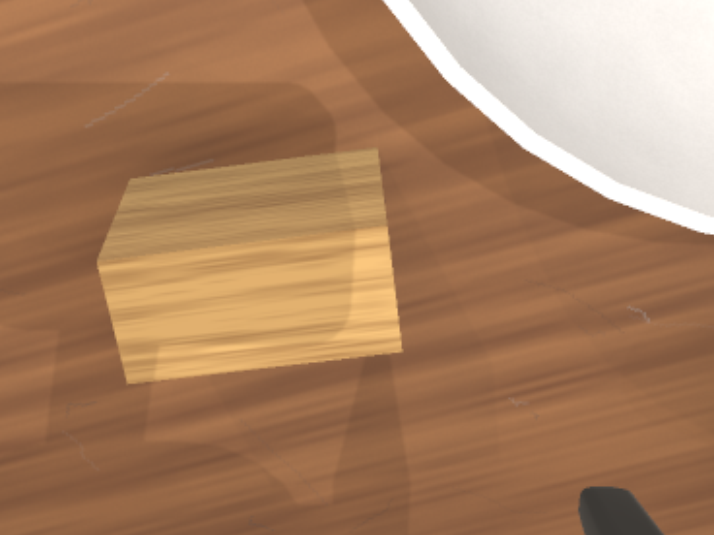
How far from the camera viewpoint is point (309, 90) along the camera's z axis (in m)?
0.25

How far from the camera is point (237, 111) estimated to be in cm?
25.4

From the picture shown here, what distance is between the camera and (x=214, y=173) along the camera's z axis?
25.6 cm

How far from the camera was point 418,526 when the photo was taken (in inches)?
12.03

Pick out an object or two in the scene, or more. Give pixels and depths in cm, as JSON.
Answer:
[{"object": "block", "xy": [251, 268], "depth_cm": 22.2}]

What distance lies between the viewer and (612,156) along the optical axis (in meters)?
0.20

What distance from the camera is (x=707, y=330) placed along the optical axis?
0.924 ft

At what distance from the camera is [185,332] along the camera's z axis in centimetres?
22.8
